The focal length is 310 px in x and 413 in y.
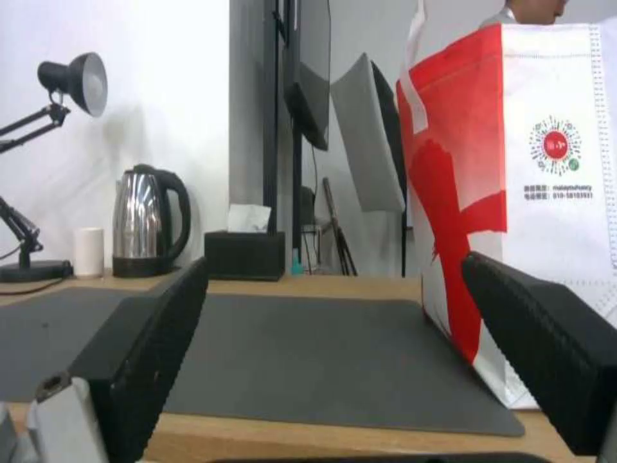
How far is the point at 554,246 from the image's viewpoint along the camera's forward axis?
0.282m

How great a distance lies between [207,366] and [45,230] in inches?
40.43

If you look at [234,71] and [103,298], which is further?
[234,71]

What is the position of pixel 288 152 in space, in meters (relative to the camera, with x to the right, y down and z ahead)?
(-0.109, -0.264, 1.349)

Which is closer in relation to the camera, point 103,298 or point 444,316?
point 444,316

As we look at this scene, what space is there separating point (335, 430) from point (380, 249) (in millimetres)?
3676

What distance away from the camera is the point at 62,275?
2.676 ft

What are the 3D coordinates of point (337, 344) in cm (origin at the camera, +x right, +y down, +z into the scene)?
(3.3, 11.4, 43.4)

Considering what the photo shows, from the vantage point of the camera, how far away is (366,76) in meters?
1.655

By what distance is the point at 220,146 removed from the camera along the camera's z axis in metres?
0.932

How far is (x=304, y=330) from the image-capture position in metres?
0.482

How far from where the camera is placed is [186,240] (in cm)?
90.2

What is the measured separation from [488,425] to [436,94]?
0.250 m

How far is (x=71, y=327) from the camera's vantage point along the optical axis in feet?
1.544

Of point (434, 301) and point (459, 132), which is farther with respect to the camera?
point (434, 301)

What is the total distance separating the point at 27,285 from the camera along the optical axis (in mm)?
737

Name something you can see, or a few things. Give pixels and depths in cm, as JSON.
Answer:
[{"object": "kettle", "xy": [149, 222], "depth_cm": 84.0}, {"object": "small white cup", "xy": [89, 251], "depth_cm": 79.9}, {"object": "bag", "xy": [539, 193], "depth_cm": 28.6}]

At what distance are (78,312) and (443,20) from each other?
3120 mm
